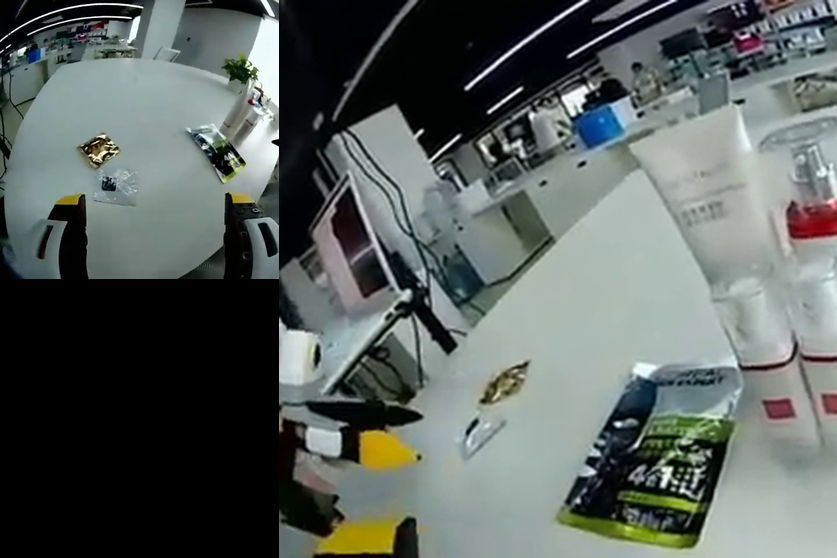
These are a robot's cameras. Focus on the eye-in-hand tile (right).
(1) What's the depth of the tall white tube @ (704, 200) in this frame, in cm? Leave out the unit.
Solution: 19.9
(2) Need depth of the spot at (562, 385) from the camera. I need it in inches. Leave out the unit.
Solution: 16.5
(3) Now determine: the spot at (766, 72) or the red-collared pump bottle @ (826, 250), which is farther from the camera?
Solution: spot at (766, 72)
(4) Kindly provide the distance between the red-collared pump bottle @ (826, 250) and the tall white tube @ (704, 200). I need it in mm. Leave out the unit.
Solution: 69
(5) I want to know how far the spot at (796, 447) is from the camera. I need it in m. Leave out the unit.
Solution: 0.184
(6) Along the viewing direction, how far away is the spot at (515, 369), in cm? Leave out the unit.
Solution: 52.1
